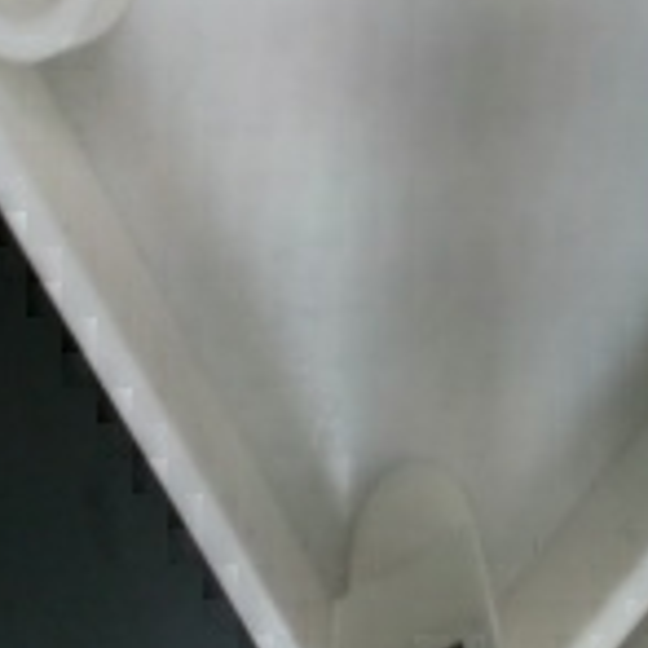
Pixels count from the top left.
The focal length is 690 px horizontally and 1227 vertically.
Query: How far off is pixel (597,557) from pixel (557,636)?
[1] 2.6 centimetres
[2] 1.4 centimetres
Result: 2
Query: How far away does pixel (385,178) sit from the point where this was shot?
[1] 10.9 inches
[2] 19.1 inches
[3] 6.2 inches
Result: 3
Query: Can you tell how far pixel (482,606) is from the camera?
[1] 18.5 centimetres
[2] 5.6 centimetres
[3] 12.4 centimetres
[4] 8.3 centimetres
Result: 3
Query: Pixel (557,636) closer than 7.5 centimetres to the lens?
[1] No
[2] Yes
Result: 1
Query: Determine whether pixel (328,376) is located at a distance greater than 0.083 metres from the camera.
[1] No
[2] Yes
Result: 2
